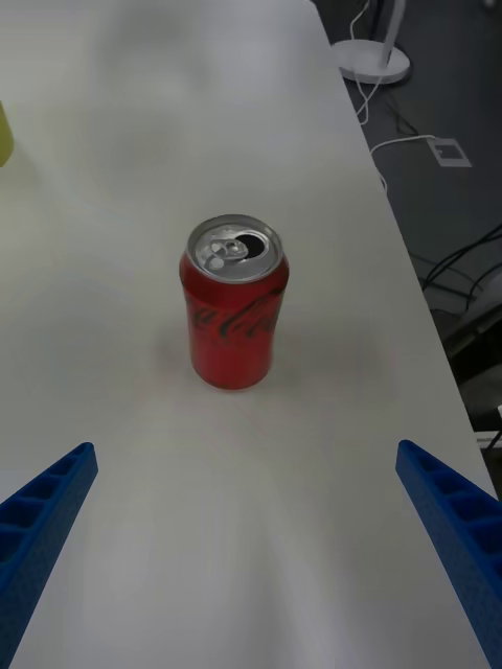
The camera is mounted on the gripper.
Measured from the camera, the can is 226 mm away.
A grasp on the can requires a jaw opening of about 59 mm.
